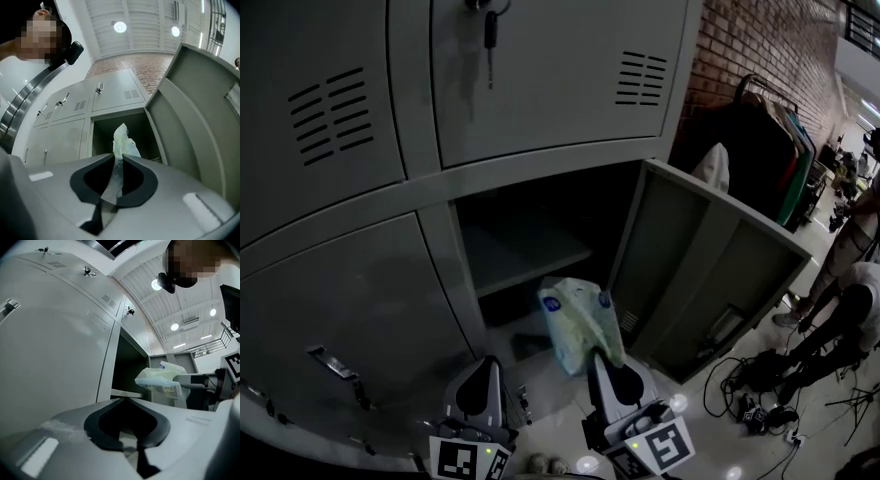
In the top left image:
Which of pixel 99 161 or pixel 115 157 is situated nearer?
pixel 99 161

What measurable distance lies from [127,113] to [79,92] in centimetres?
38.6

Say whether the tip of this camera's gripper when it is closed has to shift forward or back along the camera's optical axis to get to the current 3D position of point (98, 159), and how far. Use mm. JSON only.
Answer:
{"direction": "back", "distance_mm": 26}

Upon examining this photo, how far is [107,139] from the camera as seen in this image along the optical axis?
1.447ft

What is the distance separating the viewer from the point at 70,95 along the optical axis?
0.445 metres

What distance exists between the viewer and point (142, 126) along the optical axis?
14.77 inches

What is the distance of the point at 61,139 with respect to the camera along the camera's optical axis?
25.6 centimetres

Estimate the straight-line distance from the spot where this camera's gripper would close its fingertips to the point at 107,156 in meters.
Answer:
0.014

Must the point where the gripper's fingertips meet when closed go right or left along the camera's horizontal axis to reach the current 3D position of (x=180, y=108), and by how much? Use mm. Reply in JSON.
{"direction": "right", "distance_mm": 153}

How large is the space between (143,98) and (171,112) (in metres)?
0.167

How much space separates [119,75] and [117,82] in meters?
0.100

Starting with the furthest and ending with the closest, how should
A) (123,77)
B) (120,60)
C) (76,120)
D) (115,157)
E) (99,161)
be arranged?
(120,60) > (123,77) > (76,120) > (115,157) > (99,161)

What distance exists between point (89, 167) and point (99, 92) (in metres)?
0.387

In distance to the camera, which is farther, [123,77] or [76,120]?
[123,77]

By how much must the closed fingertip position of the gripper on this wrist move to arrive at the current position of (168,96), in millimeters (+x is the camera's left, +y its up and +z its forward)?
(-145, 113, 58)

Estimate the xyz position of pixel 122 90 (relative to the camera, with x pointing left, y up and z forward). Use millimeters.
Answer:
(-15, 159, 367)

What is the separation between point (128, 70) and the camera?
0.511 metres

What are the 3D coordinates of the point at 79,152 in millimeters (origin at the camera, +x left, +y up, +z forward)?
(144, -119, 218)

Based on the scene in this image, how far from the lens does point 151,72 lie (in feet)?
4.085

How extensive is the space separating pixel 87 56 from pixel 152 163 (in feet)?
11.569

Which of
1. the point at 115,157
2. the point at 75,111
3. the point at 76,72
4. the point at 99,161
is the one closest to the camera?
the point at 99,161

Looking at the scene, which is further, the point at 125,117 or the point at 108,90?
the point at 108,90

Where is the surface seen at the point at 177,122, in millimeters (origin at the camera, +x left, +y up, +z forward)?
(-144, -6, 150)

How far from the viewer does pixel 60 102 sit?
381 mm

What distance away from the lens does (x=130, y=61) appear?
1857 mm

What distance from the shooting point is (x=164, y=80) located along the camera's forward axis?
6.79 inches

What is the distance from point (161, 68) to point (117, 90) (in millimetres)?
1760
